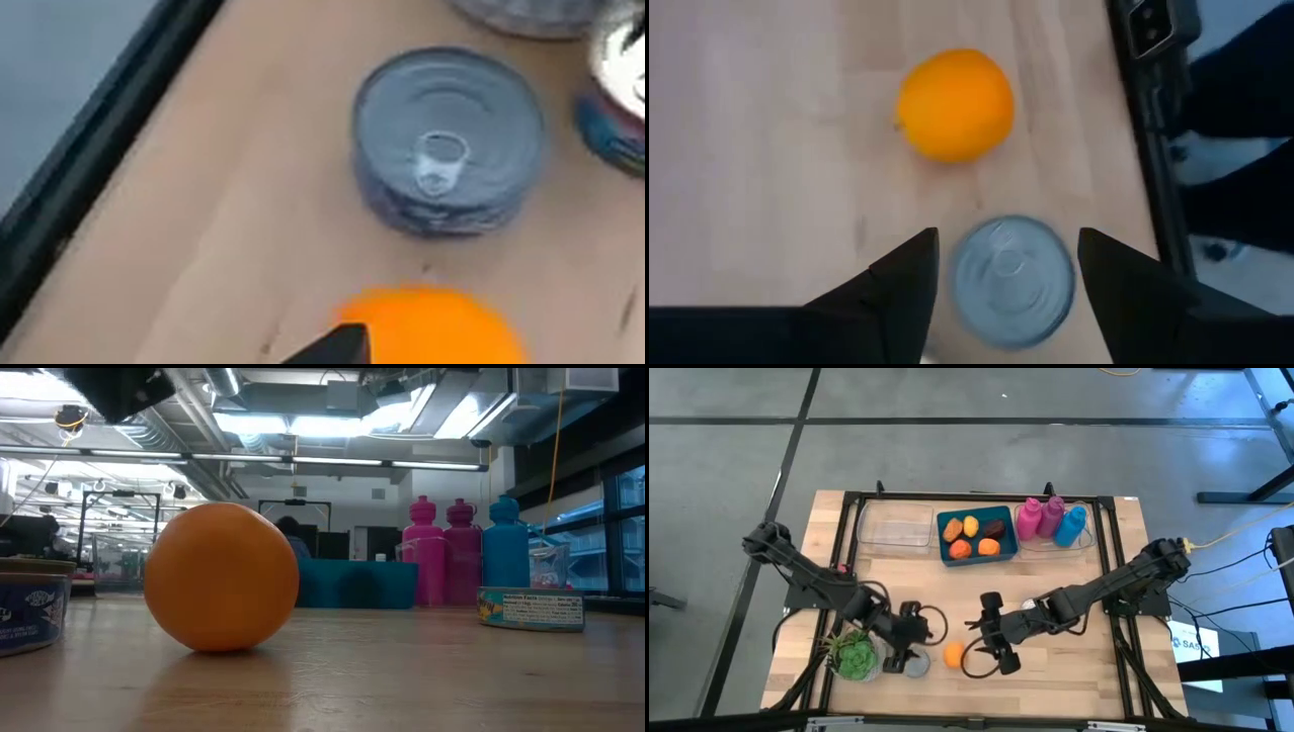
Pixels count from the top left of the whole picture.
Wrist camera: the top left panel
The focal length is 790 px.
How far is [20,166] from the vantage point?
1.285 ft

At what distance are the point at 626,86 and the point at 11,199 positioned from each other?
27.4cm

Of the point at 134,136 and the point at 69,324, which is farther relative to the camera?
the point at 134,136

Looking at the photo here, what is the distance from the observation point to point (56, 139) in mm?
391

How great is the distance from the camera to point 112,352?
322 mm

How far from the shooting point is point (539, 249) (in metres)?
0.340

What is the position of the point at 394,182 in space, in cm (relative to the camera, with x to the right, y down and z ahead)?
(3.0, 0.1, 32.4)

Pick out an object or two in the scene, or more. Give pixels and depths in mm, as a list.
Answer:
- silver can (447,141): 335 mm

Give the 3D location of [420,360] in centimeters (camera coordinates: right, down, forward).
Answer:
(3.3, 5.9, 25.6)

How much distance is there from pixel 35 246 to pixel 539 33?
25.3 cm

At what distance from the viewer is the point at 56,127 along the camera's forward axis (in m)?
0.407

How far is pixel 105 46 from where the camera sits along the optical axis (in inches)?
18.01

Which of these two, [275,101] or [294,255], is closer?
[294,255]

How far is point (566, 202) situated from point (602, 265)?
0.116ft

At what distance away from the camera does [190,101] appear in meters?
0.391

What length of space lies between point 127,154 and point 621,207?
22.6 cm

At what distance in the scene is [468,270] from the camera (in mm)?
335
